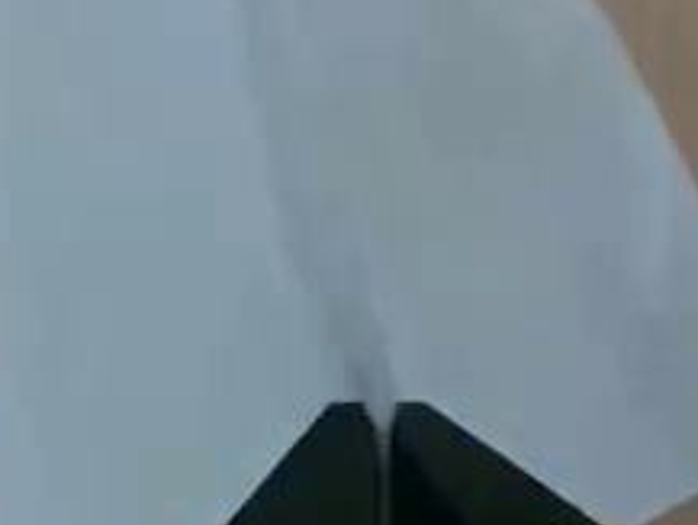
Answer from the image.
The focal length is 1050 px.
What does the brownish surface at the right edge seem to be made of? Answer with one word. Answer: Wood
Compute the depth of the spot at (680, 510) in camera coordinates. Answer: around 16.0 cm
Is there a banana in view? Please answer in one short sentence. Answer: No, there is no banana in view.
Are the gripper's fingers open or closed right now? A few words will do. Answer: Almost fully closed
